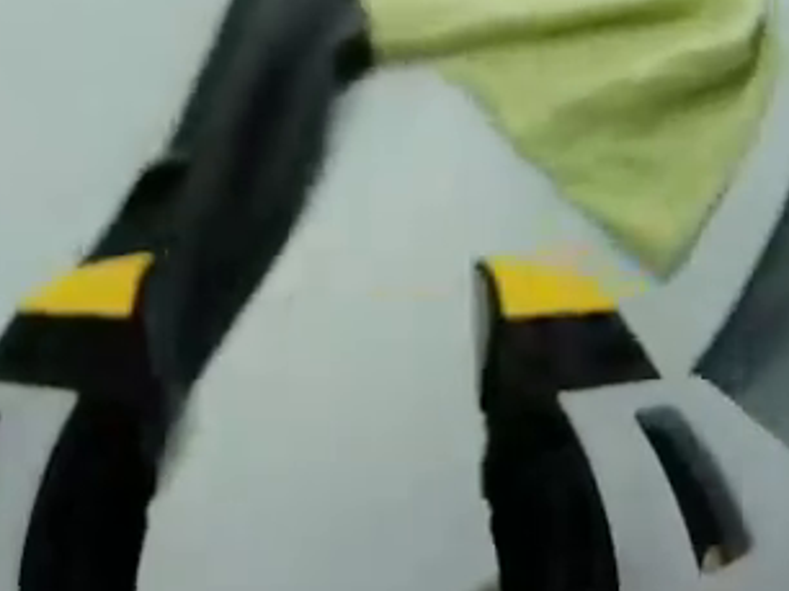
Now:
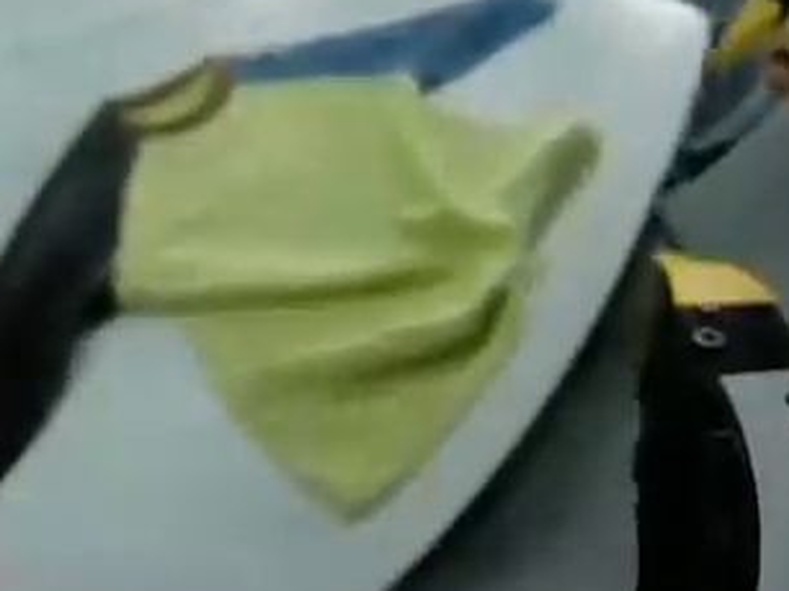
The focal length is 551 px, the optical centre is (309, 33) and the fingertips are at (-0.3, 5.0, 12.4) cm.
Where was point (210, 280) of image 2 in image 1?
[465, 21]
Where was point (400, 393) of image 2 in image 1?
[685, 122]
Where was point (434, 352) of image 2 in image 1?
[714, 78]
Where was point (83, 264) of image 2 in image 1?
[327, 20]
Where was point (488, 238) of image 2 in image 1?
out of view
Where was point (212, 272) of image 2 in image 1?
[466, 13]
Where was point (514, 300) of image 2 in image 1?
[769, 32]
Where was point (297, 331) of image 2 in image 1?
[570, 64]
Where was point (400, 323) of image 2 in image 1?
[684, 47]
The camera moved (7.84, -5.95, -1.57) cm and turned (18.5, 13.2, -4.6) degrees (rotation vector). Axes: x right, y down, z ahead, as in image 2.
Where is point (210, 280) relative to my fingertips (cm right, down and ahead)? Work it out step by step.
Same point in image 1: (465, 21)
Lens distortion: too large to triangulate
Depth ≈ 30.7 cm
Right of the camera ≈ -6.0 cm
Down from the camera ≈ 15.0 cm
From the fingertips = (right, down, depth) − fingertips = (-6.0, 15.0, 30.7) − (-0.3, 5.0, 12.4) = (-5.7, 10.0, 18.3) cm
Between the fingers? no
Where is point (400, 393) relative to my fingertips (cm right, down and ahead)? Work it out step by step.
Same point in image 1: (685, 122)
Lens distortion: too large to triangulate
Depth ≈ 24.6 cm
Right of the camera ≈ 4.9 cm
Down from the camera ≈ 19.3 cm
From the fingertips = (right, down, depth) − fingertips = (4.9, 19.3, 24.6) − (-0.3, 5.0, 12.4) = (5.2, 14.3, 12.2) cm
Between the fingers? no
